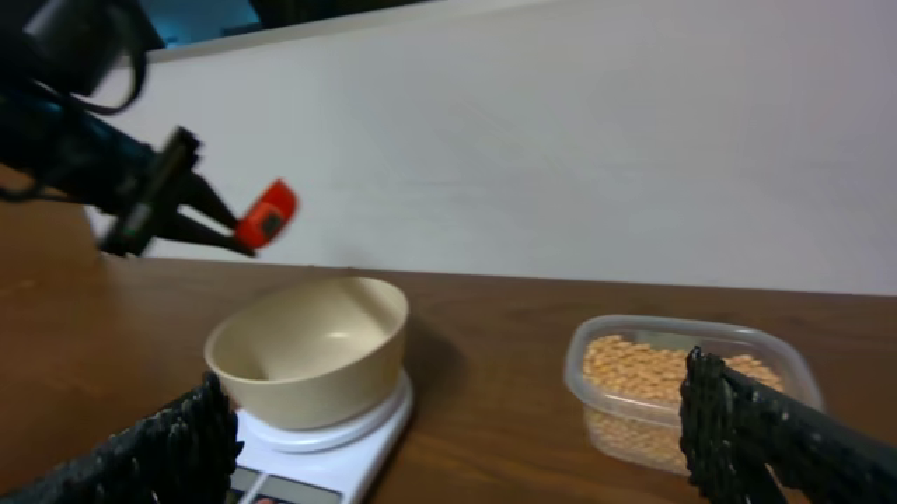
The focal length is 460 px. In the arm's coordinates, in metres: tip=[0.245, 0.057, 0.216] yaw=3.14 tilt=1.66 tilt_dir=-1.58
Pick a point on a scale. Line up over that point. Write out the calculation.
Scale: pixel (313, 466)
Spot straight below the gripper: below the image
Error right in the image ≈ -0.120 m
Error up in the image ≈ 0.190 m
Image right, in the arm's axes = (cos(yaw), sin(yaw)) = (cos(3.14), sin(3.14)) = (-1.000, 0.002)
Image up, in the arm's axes = (-sin(yaw), cos(yaw)) = (-0.002, -1.000)
Move = error right × image right + error up × image up = -0.120 × (-1.000, 0.002) + 0.190 × (-0.002, -1.000) = (0.120, -0.190) m
Target = tip + move = (0.245, 0.057) + (0.120, -0.190) = (0.365, -0.133) m
Length of the move = √(0.120² + (-0.190)²) = 0.225 m
Already lined up (within 0.02 m)? 0.225 ≥ 0.02, so no
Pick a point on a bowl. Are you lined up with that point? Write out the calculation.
Bowl: pixel (303, 352)
Spot straight below the gripper: below the image
Error right in the image ≈ -0.158 m
Error up in the image ≈ 0.310 m
Image right, in the arm's axes = (cos(yaw), sin(yaw)) = (cos(3.14), sin(3.14)) = (-1.000, 0.002)
Image up, in the arm's axes = (-sin(yaw), cos(yaw)) = (-0.002, -1.000)
Move = error right × image right + error up × image up = -0.158 × (-1.000, 0.002) + 0.310 × (-0.002, -1.000) = (0.157, -0.310) m
Target = tip + move = (0.245, 0.057) + (0.157, -0.310) = (0.402, -0.253) m
Length of the move = √(0.157² + (-0.310)²) = 0.347 m
Lined up (within 0.02 m)? 0.347 ≥ 0.02, so no
